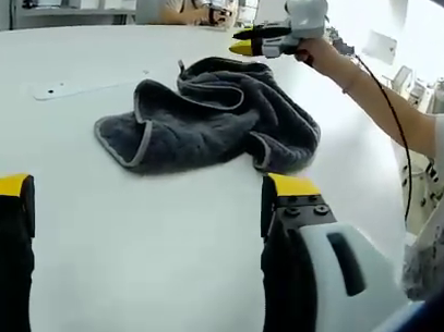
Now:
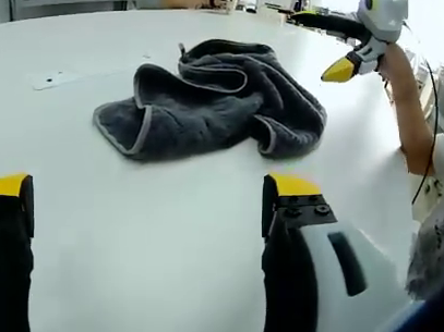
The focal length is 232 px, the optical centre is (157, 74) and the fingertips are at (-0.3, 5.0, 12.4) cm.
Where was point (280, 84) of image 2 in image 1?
[276, 102]
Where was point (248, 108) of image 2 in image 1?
[244, 124]
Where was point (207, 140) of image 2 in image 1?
[205, 155]
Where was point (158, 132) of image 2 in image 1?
[158, 147]
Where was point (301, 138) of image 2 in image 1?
[295, 154]
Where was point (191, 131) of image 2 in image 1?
[189, 145]
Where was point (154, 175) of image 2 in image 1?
[153, 187]
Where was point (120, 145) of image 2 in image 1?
[120, 157]
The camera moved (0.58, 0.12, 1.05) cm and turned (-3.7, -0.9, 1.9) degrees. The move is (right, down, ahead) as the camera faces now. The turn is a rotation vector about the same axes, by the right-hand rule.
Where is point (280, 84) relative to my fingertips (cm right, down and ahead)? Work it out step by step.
Same point in image 1: (276, 102)
Lens distortion: too large to triangulate
Depth ≈ 30.9 cm
Right of the camera ≈ 18.3 cm
Down from the camera ≈ 1.5 cm
From the fingertips = (right, down, depth) - fingertips = (18.3, 1.5, 30.9) - (-0.3, 5.0, 12.4) = (18.6, -3.5, 18.5) cm
Between the fingers? no
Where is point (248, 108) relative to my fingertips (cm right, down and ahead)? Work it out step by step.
Same point in image 1: (244, 124)
Lens distortion: small
With the camera's turn undone = (244, 124) rotated by (3.7, 0.9, -1.9) degrees = (249, 106)
Shift in y = 106 - 108 = -2 px, too small to triangulate
Depth ≈ 28.5 cm
Right of the camera ≈ 11.8 cm
Down from the camera ≈ 4.5 cm
From the fingertips = (right, down, depth) - fingertips = (11.8, 4.5, 28.5) - (-0.3, 5.0, 12.4) = (12.1, -0.5, 16.1) cm
Between the fingers? no
